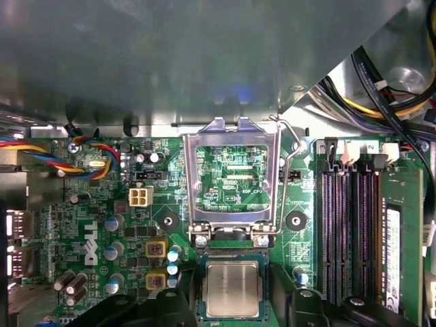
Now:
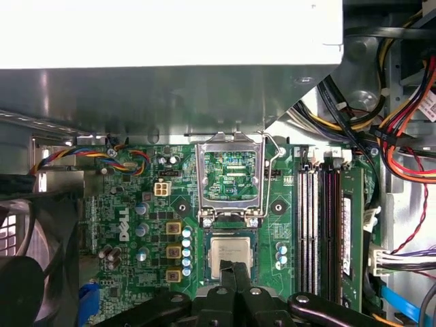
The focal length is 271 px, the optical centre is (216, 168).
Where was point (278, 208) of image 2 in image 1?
[296, 222]
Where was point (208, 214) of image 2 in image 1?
[203, 230]
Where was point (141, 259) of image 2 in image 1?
[112, 290]
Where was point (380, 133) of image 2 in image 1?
out of view
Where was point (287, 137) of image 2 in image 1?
[306, 129]
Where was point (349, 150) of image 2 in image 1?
[395, 144]
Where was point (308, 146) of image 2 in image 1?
[336, 139]
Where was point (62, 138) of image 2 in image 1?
[6, 129]
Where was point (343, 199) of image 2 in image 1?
[386, 211]
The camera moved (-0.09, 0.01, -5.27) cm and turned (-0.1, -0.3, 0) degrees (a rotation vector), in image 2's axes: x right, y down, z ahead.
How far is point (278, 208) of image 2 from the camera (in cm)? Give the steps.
In image 1: (296, 222)
Lens distortion: small
Corrected for the turn = (296, 222) rotated by (0.1, 0.3, 0) degrees = (298, 222)
Disparity in x = 298 − 278 = 20 px
Pixels from centre = 298 − 216 = 82 px
Depth = (focal length × move right − pixels from centre × move ahead) ÷ disparity = (271 × (-0.09) − 82 × (-5.27)) ÷ 20 = (-24.39 − (-432.14)) ÷ 20 = 407.75 ÷ 20 = 20.4 cm
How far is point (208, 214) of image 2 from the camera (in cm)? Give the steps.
In image 1: (203, 230)
Lens distortion: small
Corrected for the turn = (203, 230) rotated by (0.1, 0.3, 0) degrees = (204, 229)
Disparity in y = 229 − 214 = 15 px
Pixels from centre = 229 − 168 = 61 px
Depth = (focal length × move down − pixels from centre × move ahead) ÷ disparity = (271 × 0.01 − 61 × (-5.27)) ÷ 15 = (2.71 − (-321.47)) ÷ 15 = 324.18 ÷ 15 = 21.6 cm
